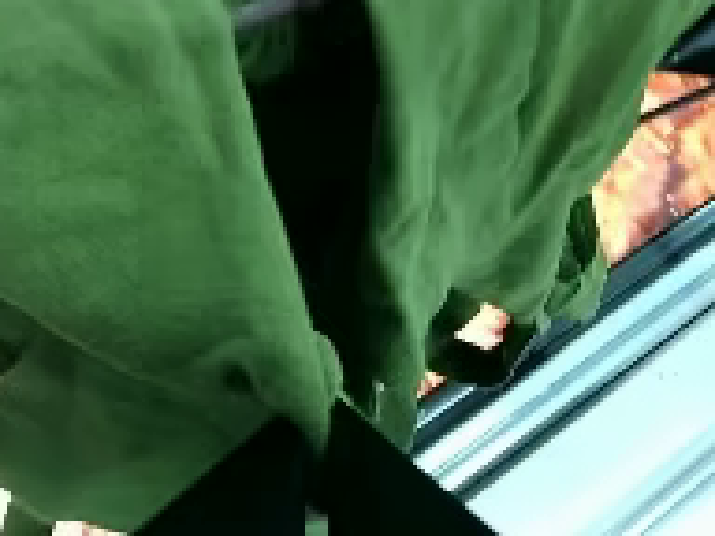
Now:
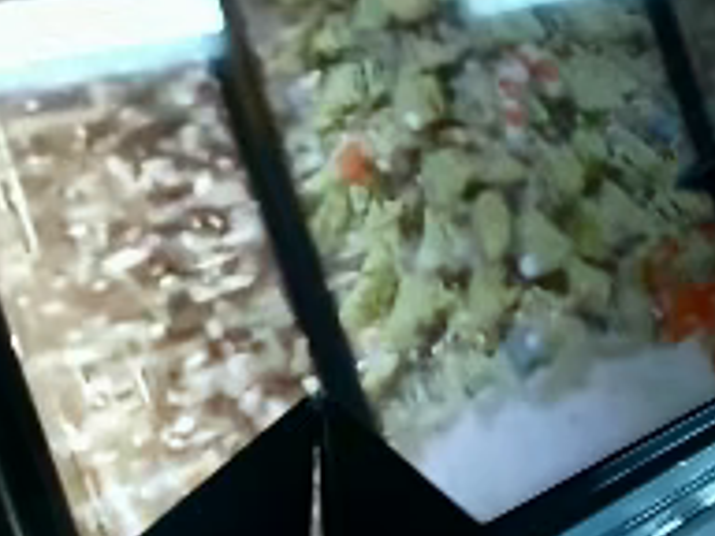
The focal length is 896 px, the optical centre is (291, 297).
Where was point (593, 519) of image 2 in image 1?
[613, 313]
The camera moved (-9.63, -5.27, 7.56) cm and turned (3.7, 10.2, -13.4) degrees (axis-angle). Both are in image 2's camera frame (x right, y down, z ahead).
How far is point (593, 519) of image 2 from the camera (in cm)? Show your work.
Same point in image 1: (613, 313)
Lens distortion: small
With the camera's turn undone = (613, 313) rotated by (-3.7, -10.2, 13.4) degrees = (426, 422)
Parallax in x = 426 - 593 = -167 px
Pixels from centre = 426 - 291 = 135 px
Depth = (focal length * move right - pixels from centre * move ahead) / parallax = (896 * (-9.63) - 135 * 7.56) / (-167) = (-8628.48 - 1020.6) / (-167) = -9649.08 / (-167) = 57.8 cm
